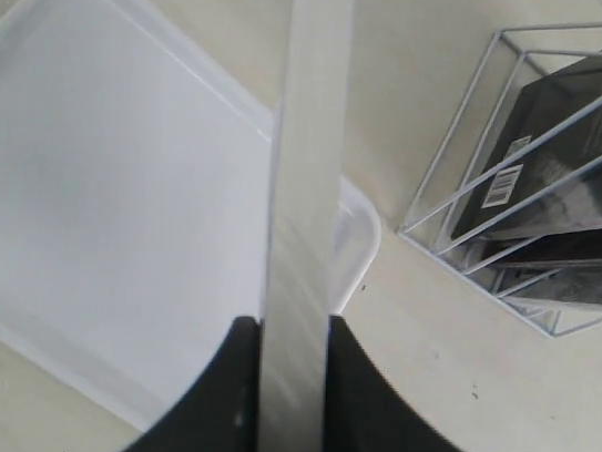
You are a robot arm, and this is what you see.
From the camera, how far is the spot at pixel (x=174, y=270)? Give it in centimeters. about 33.1 cm
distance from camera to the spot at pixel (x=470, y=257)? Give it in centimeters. about 41.8 cm
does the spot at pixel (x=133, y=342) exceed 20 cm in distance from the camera yes
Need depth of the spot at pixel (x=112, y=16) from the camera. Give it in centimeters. about 32.8 cm
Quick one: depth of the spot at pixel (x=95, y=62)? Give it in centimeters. about 32.2 cm
